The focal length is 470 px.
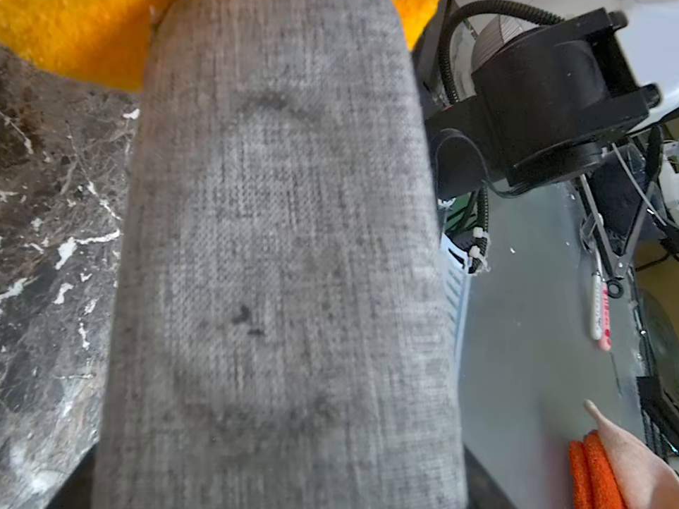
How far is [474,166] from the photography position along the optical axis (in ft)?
1.018

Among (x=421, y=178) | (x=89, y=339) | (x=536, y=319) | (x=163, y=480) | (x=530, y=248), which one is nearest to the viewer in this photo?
(x=163, y=480)

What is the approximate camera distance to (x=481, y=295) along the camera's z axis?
42.7 cm

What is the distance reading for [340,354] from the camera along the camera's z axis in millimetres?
78

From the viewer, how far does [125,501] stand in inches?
2.72

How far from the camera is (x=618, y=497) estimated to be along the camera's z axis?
1.471ft

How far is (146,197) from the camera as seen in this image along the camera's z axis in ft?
0.270

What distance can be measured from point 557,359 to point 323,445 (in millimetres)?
488

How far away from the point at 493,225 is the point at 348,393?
43.4 cm

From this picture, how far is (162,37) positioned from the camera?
3.75 inches

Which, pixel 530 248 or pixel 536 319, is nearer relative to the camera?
pixel 536 319

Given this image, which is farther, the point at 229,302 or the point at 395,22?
the point at 395,22

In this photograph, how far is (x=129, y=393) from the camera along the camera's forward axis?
0.238 ft

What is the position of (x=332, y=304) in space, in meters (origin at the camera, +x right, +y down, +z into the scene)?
(-0.002, 0.007, 0.080)

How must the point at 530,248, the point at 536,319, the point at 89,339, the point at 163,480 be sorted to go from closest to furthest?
the point at 163,480
the point at 89,339
the point at 536,319
the point at 530,248

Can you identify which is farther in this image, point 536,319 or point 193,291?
point 536,319

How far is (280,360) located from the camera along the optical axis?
7.6 cm

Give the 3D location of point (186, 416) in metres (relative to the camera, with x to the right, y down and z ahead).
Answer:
(-0.023, 0.023, 0.072)

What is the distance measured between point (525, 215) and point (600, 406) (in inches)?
7.88

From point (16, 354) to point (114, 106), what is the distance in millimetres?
111

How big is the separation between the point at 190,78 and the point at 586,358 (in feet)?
1.894

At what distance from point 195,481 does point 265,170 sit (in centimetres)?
4.7

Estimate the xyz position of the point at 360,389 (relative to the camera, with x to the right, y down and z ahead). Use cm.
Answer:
(0.3, 1.9, 7.7)
